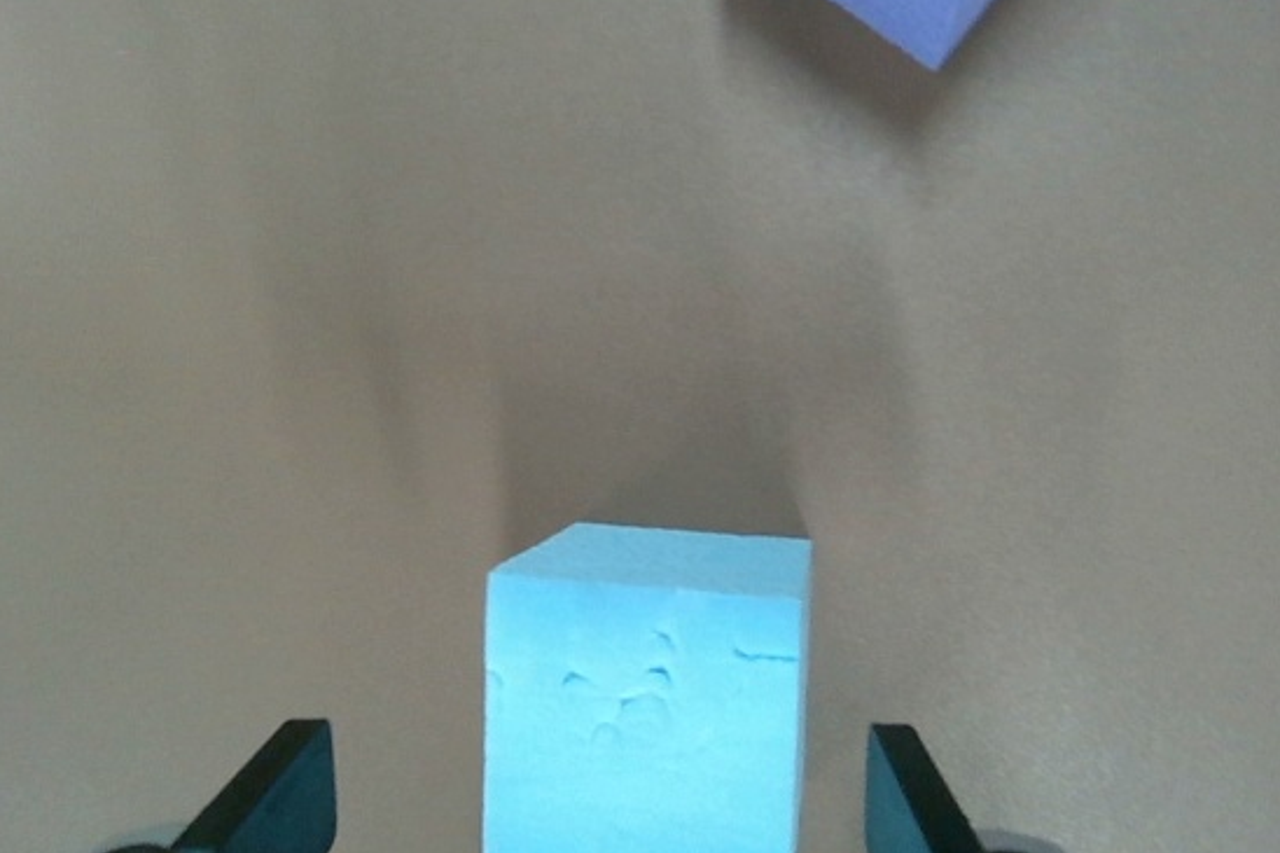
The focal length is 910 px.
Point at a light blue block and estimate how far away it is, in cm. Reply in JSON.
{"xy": [645, 646], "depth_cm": 16.7}
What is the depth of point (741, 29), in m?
0.21
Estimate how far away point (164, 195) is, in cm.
24.8
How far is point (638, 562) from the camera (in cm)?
18.7
